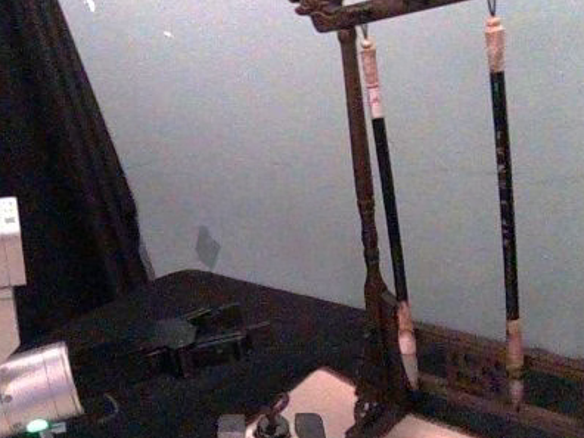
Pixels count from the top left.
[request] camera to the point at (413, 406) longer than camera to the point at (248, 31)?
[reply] no
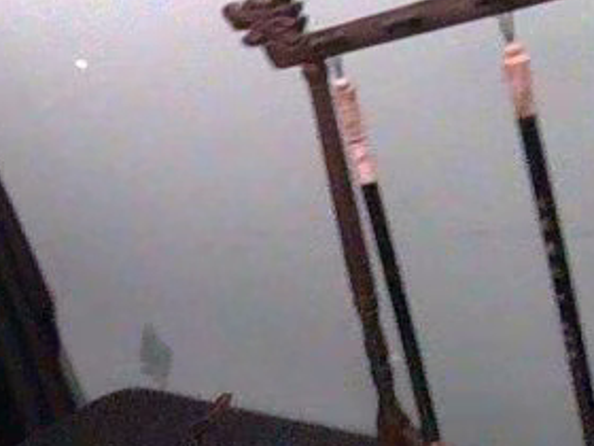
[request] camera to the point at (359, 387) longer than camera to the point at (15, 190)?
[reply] no
